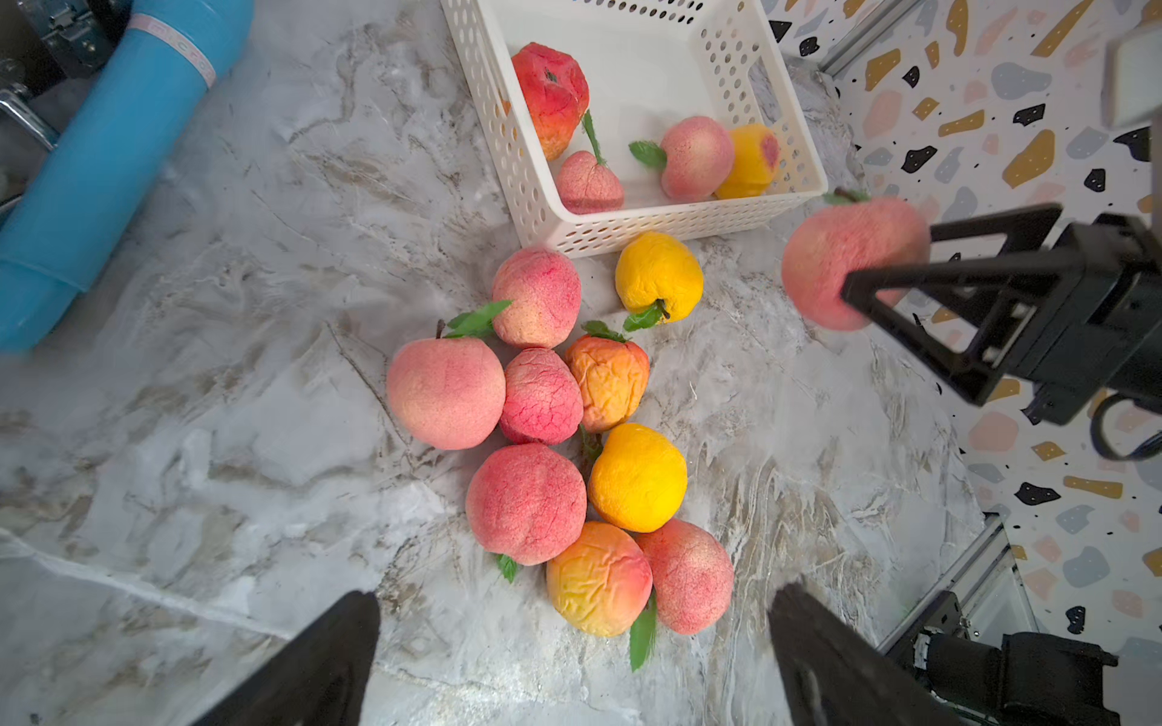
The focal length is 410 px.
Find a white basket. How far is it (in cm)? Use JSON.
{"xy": [667, 56], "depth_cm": 47.0}
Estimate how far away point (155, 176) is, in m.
0.23
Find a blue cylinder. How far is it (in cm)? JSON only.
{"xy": [111, 140], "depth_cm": 20.6}
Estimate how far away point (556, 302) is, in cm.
27.1
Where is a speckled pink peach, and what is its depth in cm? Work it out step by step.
Position in the image: (538, 281)
Endpoints: (492, 297), (580, 297)
Size in pixels = 580 - 492 = 88 px
Physical size ≈ 6.0 cm
Distance from the camera = focal length * physical size / size in pixels = 410 * 6.0 / 88 = 28.0 cm
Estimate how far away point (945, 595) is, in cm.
51.3
